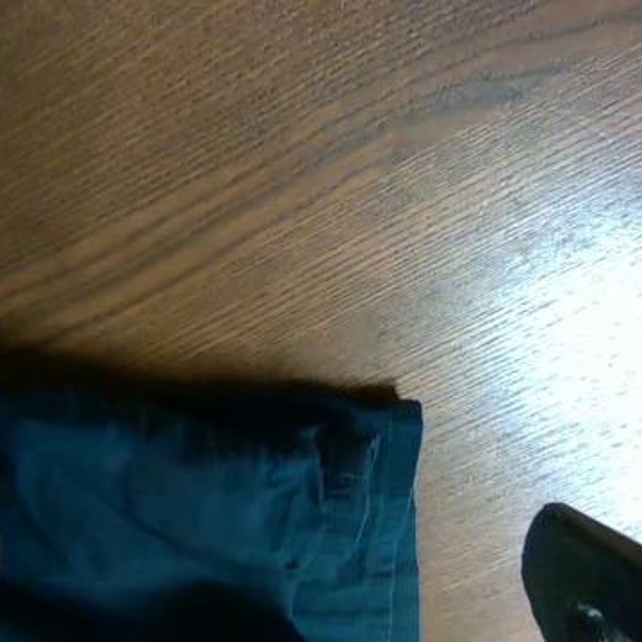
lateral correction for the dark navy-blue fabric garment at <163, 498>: Left
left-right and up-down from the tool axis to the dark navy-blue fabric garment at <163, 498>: Left 3.1 centimeters, down 5.7 centimeters
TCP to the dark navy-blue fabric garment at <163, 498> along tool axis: 7.1 centimeters
